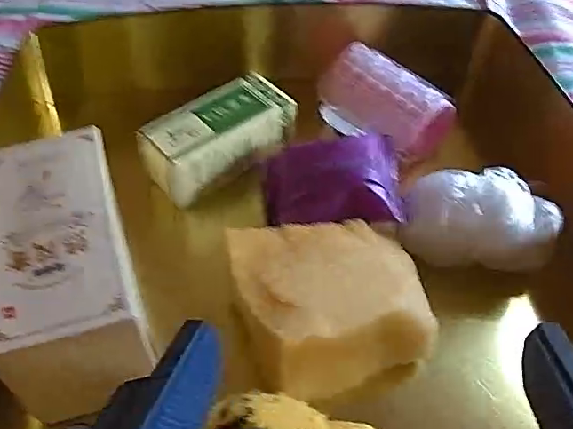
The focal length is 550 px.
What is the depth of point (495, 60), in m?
0.316
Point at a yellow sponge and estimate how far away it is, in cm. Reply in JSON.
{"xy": [329, 308], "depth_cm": 17.5}
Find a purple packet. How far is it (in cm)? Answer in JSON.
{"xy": [333, 179], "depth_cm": 22.8}
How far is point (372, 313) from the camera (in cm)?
17.8
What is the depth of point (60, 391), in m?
0.148
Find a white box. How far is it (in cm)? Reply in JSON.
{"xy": [53, 246], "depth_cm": 15.6}
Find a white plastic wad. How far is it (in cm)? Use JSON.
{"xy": [484, 219], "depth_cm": 22.4}
